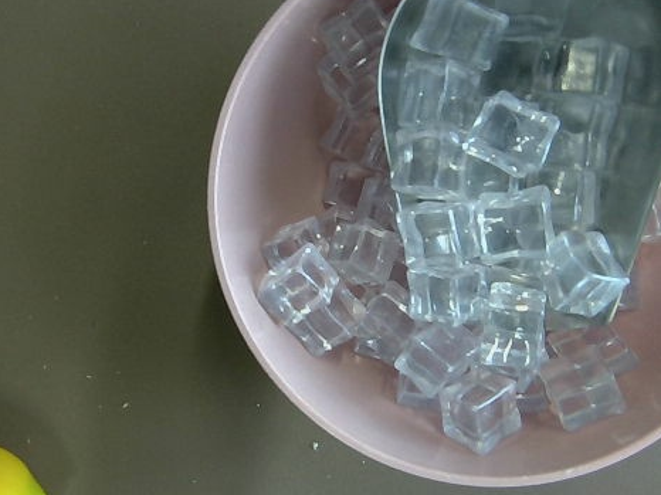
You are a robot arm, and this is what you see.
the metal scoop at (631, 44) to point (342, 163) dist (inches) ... 5.0
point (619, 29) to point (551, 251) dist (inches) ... 3.1
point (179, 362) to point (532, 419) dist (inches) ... 6.7
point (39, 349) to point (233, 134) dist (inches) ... 6.9
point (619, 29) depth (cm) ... 23.0
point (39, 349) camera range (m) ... 0.329
